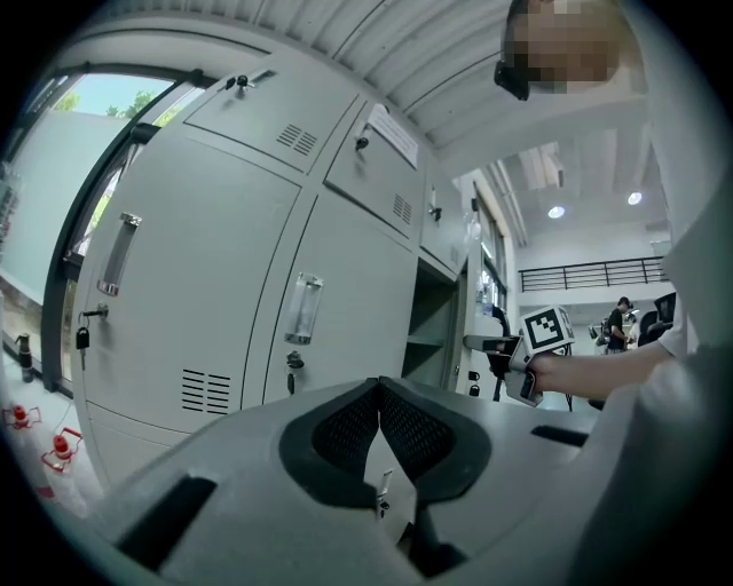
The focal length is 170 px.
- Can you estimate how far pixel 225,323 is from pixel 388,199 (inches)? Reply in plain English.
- The real-world distance between pixel 388,199 and pixel 225,323 is approximately 16.2 in.
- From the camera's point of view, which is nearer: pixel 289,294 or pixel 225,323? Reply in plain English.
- For pixel 289,294 versus pixel 225,323, closer to the camera is pixel 225,323.
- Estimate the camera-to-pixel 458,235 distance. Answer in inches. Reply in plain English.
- The estimated depth of pixel 458,235 from the camera is 24.9 in.
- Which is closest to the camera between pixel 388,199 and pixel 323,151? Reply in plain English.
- Looking at pixel 388,199 and pixel 323,151, what sits nearer the lens is pixel 323,151.
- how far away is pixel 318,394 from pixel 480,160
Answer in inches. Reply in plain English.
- The distance separating pixel 480,160 and pixel 318,394 is roughly 73.9 in.
